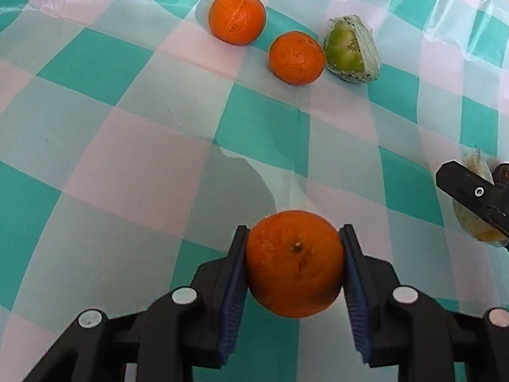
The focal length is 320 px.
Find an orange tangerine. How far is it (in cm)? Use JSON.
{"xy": [295, 257], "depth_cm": 9.6}
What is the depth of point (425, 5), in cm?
30.2
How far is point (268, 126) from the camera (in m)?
0.195
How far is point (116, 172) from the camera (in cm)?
12.9
